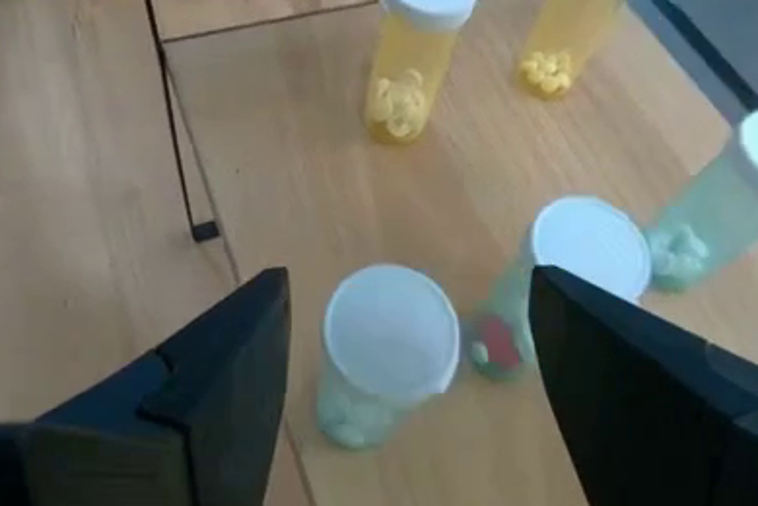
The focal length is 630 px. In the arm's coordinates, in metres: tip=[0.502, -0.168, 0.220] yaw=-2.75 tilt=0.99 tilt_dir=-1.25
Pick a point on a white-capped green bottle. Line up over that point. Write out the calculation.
White-capped green bottle: at (378, 355)
Going straight down, the gripper lands at: (409, 319)
Offset right in the picture ~ -0.006 m
Offset up in the picture ~ -0.007 m
Picture right, in the arm's axes = (cos(yaw), sin(yaw)) = (cos(-2.75), sin(-2.75)) = (-0.924, -0.382)
Picture up, in the arm's axes = (-sin(yaw), cos(yaw)) = (0.382, -0.924)
Move = offset right * picture right + offset up * picture up = -0.006 * (-0.924, -0.382) + (-0.007) * (0.382, -0.924) = (0.003, 0.009) m
New position = tip + move = (0.502, -0.168) + (0.003, 0.009) = (0.505, -0.159) m
Length of the move = sqrt(0.003**2 + 0.009**2) = 0.009 m
Already lined up (within 0.02 m)? 0.009 < 0.02, so yes
